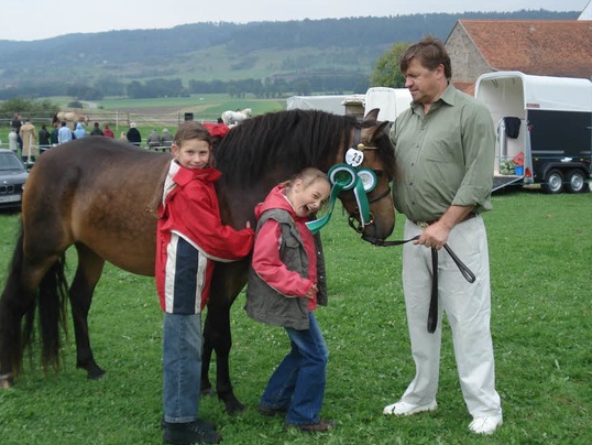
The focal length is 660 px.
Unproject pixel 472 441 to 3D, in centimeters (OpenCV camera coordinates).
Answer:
(100, 123, 370)

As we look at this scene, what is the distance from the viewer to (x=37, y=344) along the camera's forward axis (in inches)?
204

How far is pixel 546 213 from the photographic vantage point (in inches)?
539

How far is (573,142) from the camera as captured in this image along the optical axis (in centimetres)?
1745

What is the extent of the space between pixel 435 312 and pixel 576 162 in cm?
1549

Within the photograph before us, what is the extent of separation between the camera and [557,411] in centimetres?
411

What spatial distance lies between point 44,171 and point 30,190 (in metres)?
0.18

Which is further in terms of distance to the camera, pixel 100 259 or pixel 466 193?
pixel 100 259

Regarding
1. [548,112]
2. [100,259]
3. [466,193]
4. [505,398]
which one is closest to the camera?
[466,193]

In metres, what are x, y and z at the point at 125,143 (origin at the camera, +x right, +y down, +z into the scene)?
(-1.30, -0.60, 5.06)

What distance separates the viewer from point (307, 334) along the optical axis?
152 inches

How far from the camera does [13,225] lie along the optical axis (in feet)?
43.9

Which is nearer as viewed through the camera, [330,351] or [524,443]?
[524,443]

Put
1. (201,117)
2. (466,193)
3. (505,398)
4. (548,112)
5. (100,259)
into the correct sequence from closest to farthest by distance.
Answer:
1. (466,193)
2. (505,398)
3. (100,259)
4. (548,112)
5. (201,117)

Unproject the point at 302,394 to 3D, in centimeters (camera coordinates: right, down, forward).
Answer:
(4, 103, 394)

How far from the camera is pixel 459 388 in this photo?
457cm

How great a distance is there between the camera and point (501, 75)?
17.7 m

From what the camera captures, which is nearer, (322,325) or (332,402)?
(332,402)

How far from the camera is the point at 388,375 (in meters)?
4.91

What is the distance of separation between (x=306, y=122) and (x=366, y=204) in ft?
2.07

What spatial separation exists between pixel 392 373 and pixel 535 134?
1370 centimetres

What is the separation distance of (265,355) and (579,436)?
2500 millimetres

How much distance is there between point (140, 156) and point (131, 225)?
0.57 metres
